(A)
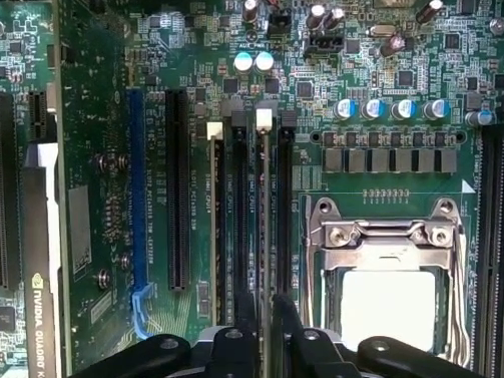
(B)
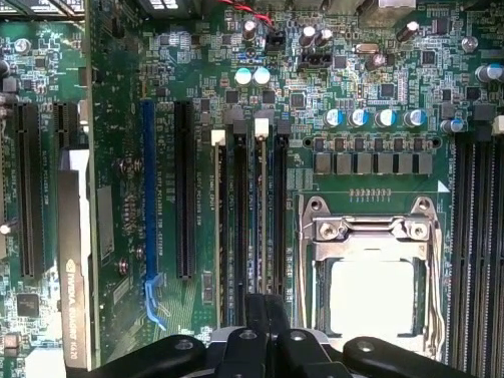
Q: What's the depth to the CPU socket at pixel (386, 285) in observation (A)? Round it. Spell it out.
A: eighteen centimetres
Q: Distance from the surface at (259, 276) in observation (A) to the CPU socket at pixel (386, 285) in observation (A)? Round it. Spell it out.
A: six centimetres
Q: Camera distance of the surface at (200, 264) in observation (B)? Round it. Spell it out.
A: twenty-one centimetres
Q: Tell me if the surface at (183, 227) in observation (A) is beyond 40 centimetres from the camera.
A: no
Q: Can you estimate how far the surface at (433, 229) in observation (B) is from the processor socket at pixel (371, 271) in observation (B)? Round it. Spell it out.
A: four centimetres
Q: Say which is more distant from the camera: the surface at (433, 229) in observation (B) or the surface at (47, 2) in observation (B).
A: the surface at (433, 229) in observation (B)
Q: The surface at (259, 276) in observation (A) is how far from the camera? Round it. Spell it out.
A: eighteen centimetres
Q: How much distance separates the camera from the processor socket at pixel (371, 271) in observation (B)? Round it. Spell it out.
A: twenty-one centimetres
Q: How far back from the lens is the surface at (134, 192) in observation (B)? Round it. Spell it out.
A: eighteen centimetres
